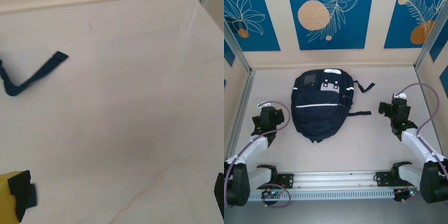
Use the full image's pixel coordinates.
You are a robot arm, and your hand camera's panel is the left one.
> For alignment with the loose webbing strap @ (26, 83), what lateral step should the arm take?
14.7cm left
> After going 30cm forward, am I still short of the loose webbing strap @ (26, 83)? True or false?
False
